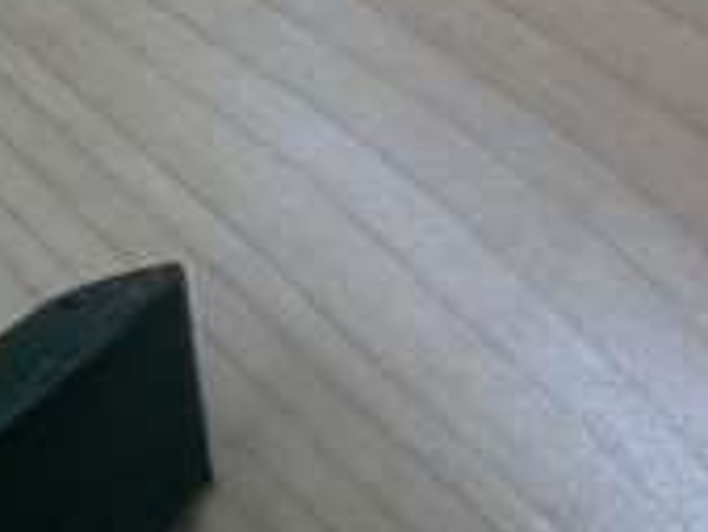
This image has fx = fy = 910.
**Check whether the spot at pixel (416, 56) lies at a greater depth than the spot at pixel (39, 479). (Y/N)**
Y

**Which is closer: the spot at pixel (77, 111), the spot at pixel (295, 420)?**
spot at pixel (295, 420)

**The spot at pixel (416, 190) is how far from the camera, in centimeters? Digits only.**
11.1

**If I drew a straight line from the spot at pixel (77, 111) to the spot at pixel (416, 190), how long would it be, in centimeters? Digits only.**
4.6

